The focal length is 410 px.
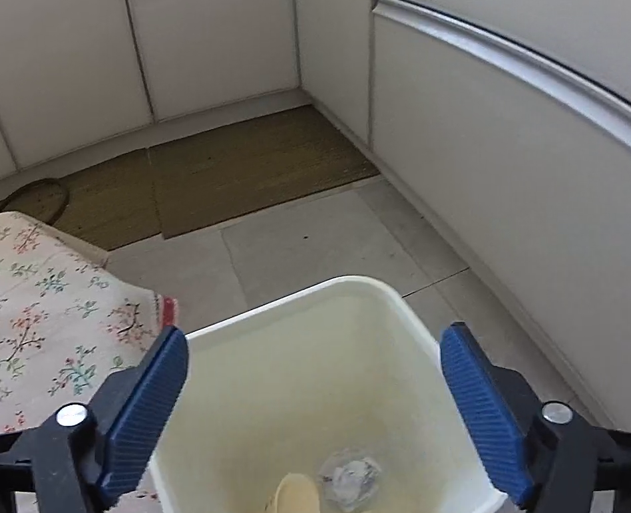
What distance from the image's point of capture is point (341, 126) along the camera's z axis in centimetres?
99.1

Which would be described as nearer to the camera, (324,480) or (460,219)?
(324,480)

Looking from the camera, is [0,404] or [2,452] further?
[0,404]

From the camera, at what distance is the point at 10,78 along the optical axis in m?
0.696

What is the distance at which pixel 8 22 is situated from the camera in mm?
608

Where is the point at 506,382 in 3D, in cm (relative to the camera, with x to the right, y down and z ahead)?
(4.4, 3.0, 8.5)

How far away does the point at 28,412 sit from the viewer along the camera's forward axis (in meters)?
0.258

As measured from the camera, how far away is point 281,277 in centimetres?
69.9

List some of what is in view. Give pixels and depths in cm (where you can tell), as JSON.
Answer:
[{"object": "crumpled clear wrapper", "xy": [350, 476]}, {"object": "woven mat", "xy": [223, 180], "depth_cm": 89.8}, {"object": "white bin", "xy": [390, 313], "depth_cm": 32.9}]

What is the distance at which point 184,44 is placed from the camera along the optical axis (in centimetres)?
84.6

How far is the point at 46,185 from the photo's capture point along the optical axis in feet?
3.052

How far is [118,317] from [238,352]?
11.3cm

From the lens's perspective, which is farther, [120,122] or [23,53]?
[120,122]

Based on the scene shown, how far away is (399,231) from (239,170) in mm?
400

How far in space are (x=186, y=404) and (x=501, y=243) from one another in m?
0.433

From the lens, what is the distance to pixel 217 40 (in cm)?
87.5

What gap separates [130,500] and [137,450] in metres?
0.205

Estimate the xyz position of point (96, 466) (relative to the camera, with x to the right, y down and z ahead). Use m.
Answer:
(-0.041, 0.040, 0.062)
